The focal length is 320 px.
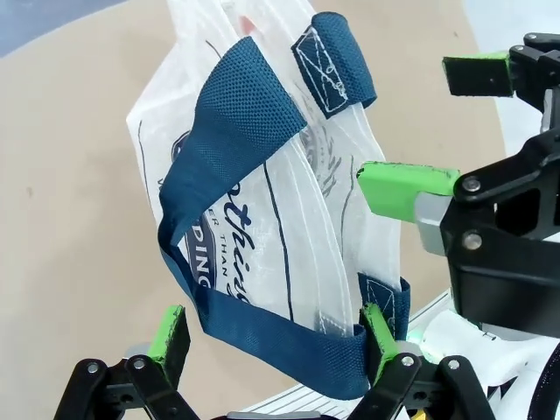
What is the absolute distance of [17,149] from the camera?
0.289 metres

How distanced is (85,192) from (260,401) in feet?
1.268

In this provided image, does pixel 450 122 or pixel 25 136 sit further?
pixel 450 122

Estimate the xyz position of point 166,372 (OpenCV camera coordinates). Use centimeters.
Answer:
(-4.2, 5.1, 9.7)

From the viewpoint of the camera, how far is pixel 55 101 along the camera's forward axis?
0.299 metres

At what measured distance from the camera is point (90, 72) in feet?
1.013

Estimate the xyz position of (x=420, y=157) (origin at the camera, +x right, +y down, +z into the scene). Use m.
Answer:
(0.218, -0.112, 0.476)

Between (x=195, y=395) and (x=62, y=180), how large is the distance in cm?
34.5

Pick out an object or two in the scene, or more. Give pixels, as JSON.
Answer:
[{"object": "navy handle strap", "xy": [262, 337]}]

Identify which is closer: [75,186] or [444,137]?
[75,186]

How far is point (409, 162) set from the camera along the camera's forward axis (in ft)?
1.543

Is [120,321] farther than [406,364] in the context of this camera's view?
Yes

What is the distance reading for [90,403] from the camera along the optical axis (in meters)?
0.071

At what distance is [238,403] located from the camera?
425mm

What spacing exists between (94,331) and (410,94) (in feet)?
1.913

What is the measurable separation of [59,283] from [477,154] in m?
0.722

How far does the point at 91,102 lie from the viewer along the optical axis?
0.316 meters

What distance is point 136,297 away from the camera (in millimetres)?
364
